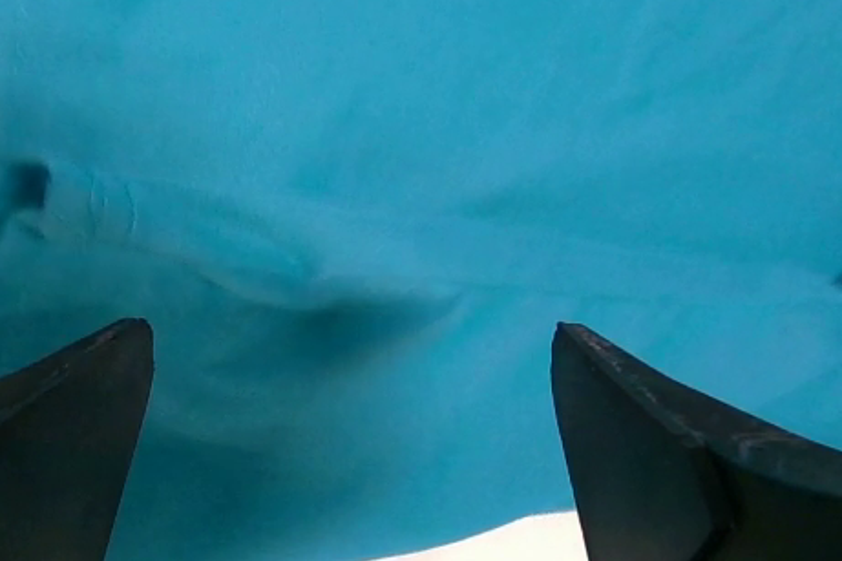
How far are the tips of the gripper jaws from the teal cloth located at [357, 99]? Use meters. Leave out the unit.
0.072
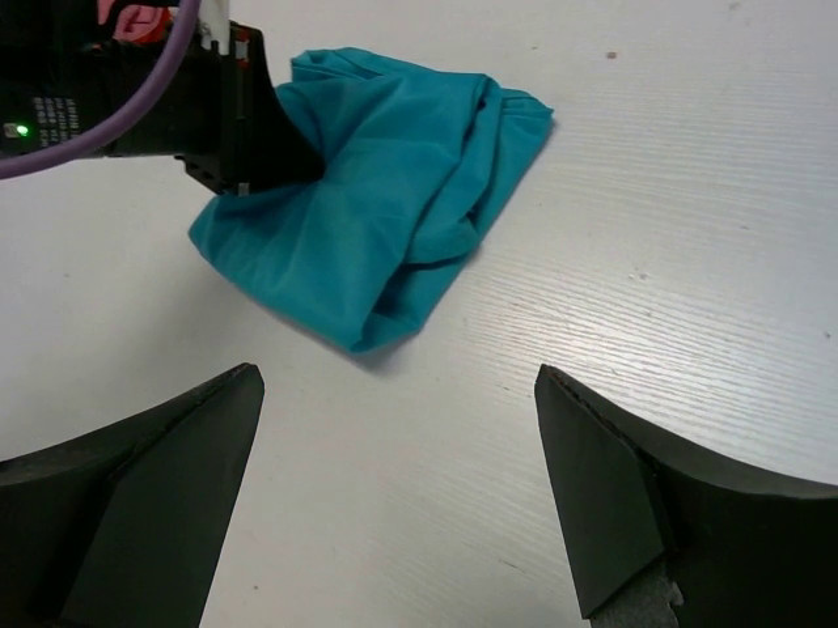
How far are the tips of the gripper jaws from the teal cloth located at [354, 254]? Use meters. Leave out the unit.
0.191
